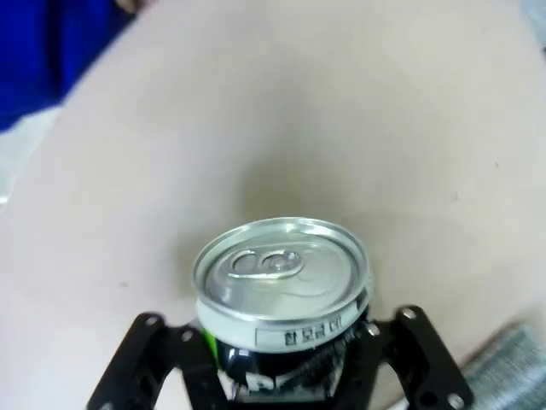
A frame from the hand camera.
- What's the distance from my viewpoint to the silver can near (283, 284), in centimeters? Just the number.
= 10.2
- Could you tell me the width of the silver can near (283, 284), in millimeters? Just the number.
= 61
